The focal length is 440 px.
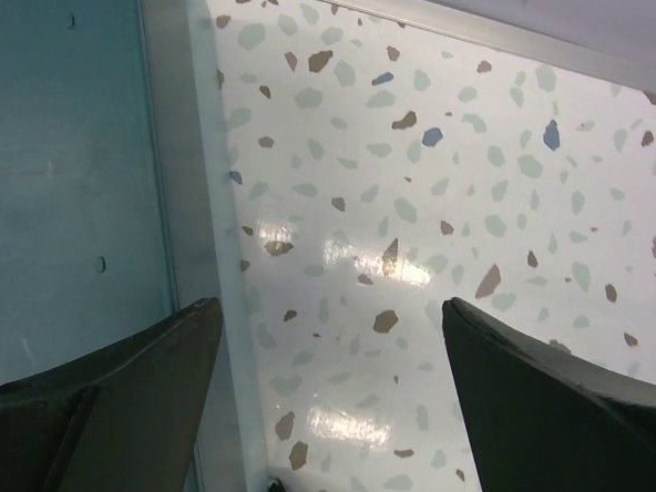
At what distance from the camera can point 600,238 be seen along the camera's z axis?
1.038 feet

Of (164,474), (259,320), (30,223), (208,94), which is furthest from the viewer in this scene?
(259,320)

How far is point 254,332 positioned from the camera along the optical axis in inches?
11.91

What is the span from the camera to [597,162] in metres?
0.317

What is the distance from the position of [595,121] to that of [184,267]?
313 millimetres

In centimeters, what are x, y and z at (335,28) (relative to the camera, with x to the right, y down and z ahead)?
(0.5, -15.3, 30.7)

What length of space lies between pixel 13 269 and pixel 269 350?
0.608 feet

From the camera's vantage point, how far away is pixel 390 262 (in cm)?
30.8

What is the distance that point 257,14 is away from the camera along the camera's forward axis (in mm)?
304

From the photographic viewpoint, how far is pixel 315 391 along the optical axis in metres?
0.304

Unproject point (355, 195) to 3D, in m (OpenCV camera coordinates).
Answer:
(0.019, -0.035, 0.307)

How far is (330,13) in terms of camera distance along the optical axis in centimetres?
30.7

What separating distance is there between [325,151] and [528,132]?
14.8 centimetres

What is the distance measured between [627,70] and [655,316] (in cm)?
18.4

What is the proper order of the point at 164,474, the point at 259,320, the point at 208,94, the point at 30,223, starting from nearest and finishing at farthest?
the point at 164,474
the point at 30,223
the point at 208,94
the point at 259,320

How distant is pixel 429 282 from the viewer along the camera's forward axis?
30.9cm

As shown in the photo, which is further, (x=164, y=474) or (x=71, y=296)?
(x=71, y=296)

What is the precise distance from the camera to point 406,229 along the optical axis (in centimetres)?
30.8

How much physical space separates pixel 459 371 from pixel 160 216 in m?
0.107

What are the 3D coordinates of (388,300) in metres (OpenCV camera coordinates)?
(0.043, 0.039, 0.308)

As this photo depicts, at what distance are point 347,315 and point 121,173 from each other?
19.6 centimetres

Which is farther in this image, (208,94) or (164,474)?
(208,94)
